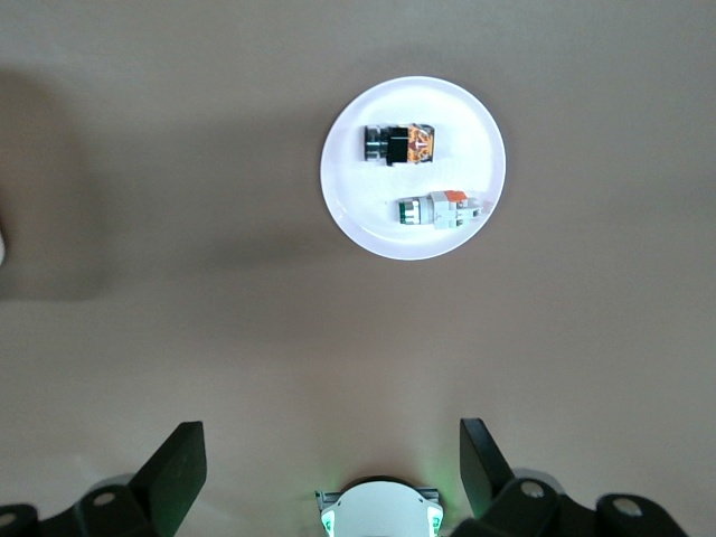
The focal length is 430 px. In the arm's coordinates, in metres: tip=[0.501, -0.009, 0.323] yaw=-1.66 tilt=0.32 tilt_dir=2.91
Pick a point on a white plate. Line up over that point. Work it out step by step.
White plate: at (364, 190)
Where the gripper would land: (361, 196)
Offset right in the image ~ 0.002 m
Offset up in the image ~ 0.006 m
Image right, in the arm's axes = (cos(yaw), sin(yaw)) = (cos(-1.66), sin(-1.66)) = (-0.089, -0.996)
Image up, in the arm's axes = (-sin(yaw), cos(yaw)) = (0.996, -0.089)
Move = offset right * image right + offset up * image up = 0.002 * (-0.089, -0.996) + 0.006 * (0.996, -0.089) = (0.006, -0.003) m
Target = tip + move = (0.501, -0.009) + (0.006, -0.003) = (0.507, -0.012) m
Length of the move = sqrt(0.006**2 + (-0.003)**2) = 0.007 m
Lined up already (within 0.02 m)? 0.007 < 0.02, so yes
